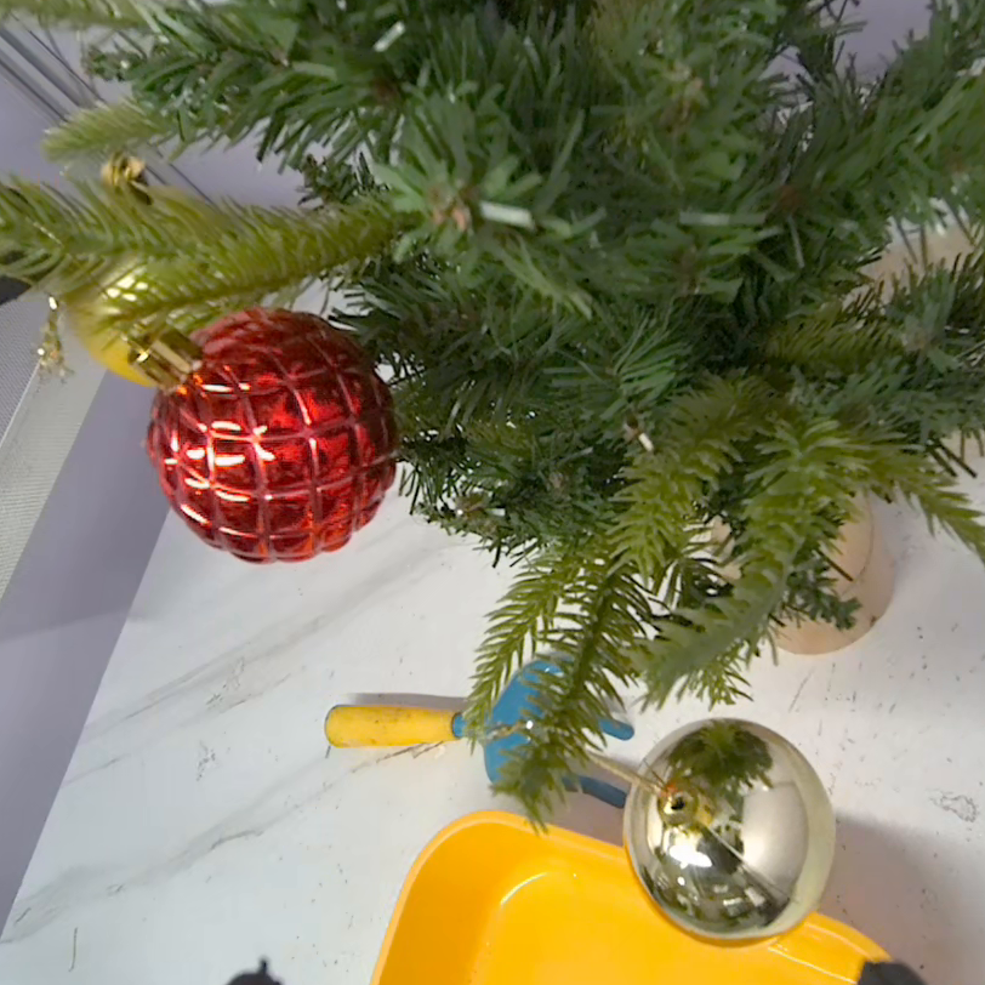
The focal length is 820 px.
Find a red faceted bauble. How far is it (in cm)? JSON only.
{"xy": [271, 439], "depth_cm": 18.2}
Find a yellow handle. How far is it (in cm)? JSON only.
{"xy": [359, 723], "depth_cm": 52.7}
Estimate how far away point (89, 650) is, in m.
0.75
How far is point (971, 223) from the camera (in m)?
0.20
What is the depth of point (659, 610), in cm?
18.0
